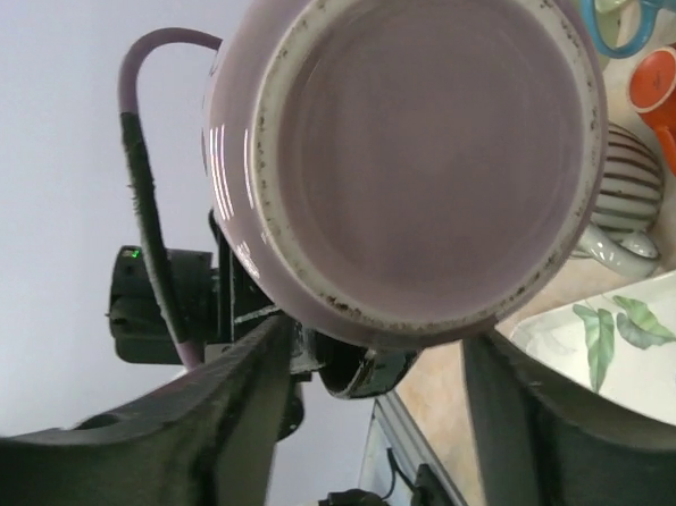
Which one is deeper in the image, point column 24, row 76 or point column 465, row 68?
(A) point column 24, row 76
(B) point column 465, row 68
A
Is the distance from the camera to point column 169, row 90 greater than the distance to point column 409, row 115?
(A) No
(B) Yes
B
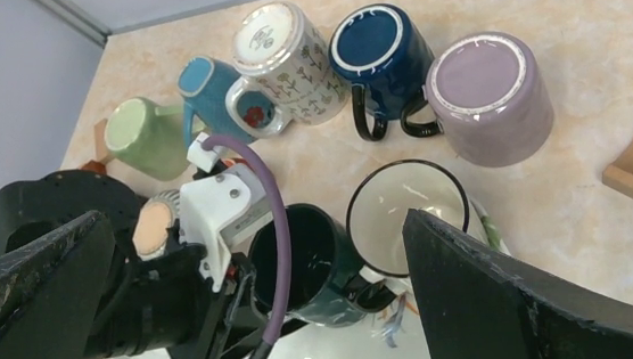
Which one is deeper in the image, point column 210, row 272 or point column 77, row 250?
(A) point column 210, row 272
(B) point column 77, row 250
A
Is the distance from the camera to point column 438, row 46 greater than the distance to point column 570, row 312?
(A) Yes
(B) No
A
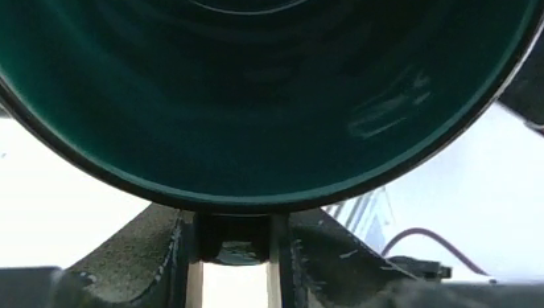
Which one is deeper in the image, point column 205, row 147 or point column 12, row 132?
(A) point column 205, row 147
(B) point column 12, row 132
B
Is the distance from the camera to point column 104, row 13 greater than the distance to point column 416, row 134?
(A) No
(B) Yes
B
